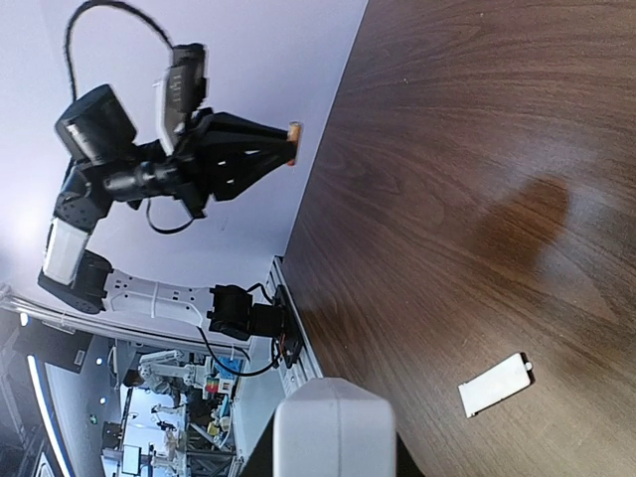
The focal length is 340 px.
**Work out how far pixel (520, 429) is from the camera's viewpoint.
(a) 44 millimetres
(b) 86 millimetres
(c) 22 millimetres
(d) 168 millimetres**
(d)

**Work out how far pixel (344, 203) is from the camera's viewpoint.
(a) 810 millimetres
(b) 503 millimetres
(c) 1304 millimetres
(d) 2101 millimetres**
(b)

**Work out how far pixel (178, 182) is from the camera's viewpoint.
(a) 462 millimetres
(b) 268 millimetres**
(b)

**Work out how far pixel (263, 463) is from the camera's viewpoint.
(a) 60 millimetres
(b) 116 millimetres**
(a)

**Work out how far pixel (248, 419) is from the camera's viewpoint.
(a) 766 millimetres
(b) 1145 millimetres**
(a)

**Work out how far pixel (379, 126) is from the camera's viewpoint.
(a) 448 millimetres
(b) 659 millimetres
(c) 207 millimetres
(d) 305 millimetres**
(a)

